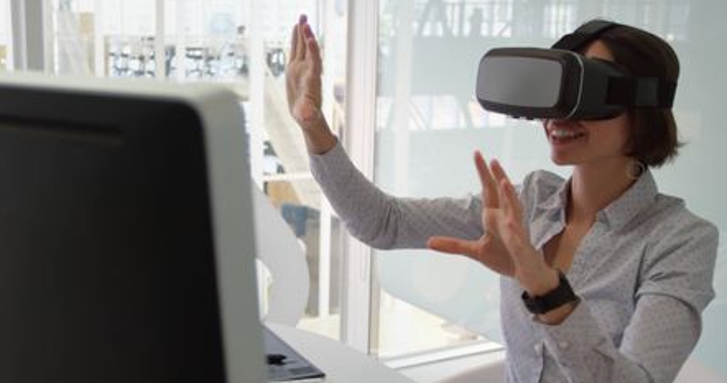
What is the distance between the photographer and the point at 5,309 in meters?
0.69

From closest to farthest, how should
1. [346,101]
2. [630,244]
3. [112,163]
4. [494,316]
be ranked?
1. [112,163]
2. [630,244]
3. [494,316]
4. [346,101]

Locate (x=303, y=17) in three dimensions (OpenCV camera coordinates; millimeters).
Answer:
(-122, -352, 2064)

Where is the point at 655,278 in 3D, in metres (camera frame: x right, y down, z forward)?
(0.46, 0.14, 1.60)

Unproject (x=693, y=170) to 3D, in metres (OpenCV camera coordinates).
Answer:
(0.74, -0.05, 2.32)

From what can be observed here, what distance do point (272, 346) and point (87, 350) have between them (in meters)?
1.21

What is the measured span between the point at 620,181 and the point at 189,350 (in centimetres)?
128

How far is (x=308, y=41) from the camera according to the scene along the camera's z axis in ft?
6.81

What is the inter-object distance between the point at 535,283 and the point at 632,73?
1.58 feet

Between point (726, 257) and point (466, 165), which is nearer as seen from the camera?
point (726, 257)

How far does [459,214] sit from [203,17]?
1.86 meters

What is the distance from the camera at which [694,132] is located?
91.0 inches

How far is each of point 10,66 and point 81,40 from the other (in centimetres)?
30

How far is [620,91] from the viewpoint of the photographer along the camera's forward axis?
1641 millimetres

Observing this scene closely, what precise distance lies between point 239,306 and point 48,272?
15 cm

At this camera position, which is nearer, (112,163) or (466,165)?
(112,163)

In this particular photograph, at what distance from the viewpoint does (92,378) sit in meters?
0.66

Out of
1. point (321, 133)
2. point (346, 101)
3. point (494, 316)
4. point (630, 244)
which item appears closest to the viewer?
point (630, 244)

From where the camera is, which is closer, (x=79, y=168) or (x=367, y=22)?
(x=79, y=168)

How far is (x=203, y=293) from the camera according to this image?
1.94ft

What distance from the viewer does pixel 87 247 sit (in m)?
0.63

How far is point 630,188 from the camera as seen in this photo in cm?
171

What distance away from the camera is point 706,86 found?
2.28m
